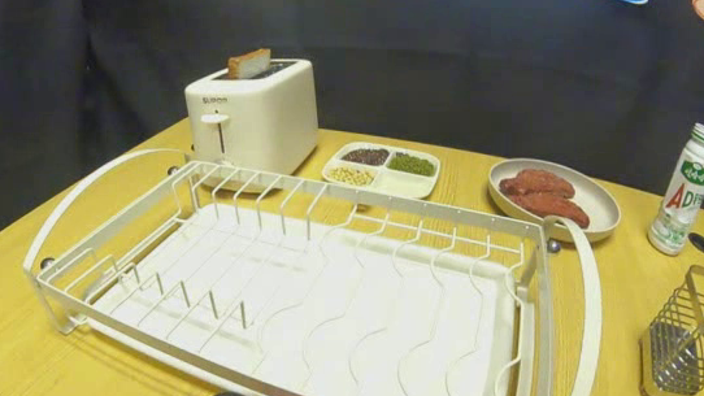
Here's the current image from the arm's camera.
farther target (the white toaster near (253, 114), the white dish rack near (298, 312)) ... white toaster
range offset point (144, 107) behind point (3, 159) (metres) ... 0.226
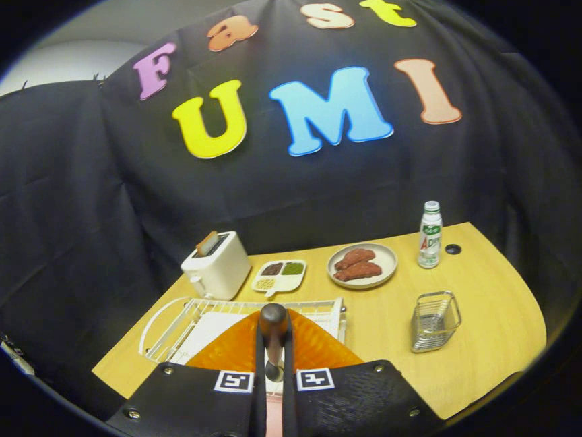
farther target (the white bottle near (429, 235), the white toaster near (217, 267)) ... white toaster
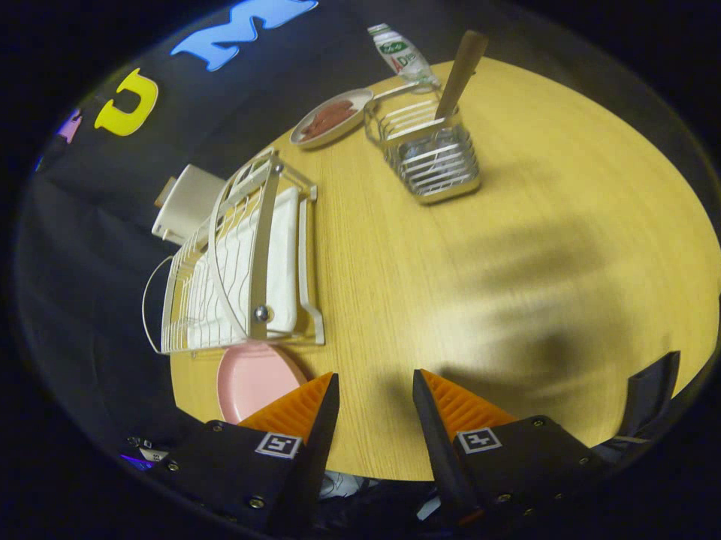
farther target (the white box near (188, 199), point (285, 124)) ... point (285, 124)
